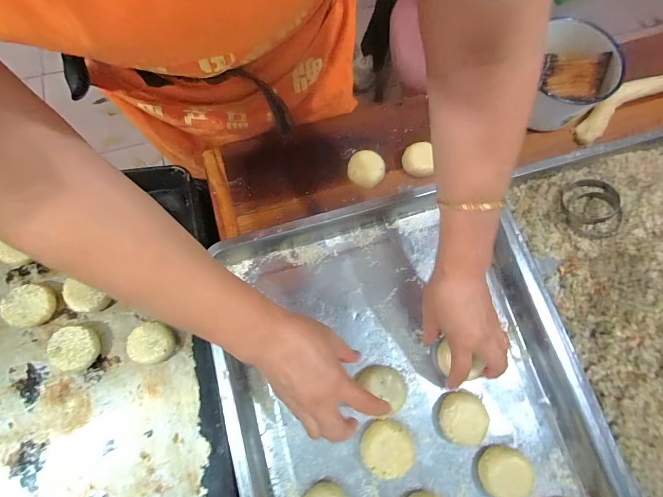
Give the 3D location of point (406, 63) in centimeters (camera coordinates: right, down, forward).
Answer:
(17.4, -42.9, 80.9)

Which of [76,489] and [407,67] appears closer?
[76,489]

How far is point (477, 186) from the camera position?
305mm

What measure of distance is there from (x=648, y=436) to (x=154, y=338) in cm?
62.4

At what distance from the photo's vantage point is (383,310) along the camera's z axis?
0.46m

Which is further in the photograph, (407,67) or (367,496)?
(407,67)

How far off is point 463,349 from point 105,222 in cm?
35.5

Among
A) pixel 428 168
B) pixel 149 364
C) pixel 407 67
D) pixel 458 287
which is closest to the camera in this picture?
pixel 458 287

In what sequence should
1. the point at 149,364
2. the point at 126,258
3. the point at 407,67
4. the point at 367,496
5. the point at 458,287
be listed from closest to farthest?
the point at 126,258
the point at 458,287
the point at 367,496
the point at 149,364
the point at 407,67

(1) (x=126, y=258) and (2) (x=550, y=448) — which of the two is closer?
(1) (x=126, y=258)

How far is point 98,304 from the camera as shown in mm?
462

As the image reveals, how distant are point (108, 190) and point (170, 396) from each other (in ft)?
1.01

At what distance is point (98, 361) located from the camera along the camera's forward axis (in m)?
0.46

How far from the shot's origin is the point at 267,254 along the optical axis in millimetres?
468

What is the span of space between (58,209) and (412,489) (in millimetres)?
449

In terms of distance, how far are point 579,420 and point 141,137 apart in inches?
32.34

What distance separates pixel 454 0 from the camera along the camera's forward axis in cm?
25.1

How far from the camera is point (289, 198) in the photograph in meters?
0.53

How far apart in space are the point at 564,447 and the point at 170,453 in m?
0.48

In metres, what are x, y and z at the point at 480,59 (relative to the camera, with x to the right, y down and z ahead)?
(0.113, -0.143, 0.264)

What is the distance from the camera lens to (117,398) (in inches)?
17.52

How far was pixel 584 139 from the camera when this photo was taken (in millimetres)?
557

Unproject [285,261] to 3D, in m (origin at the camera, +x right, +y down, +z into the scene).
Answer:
(-0.063, 0.019, 0.467)
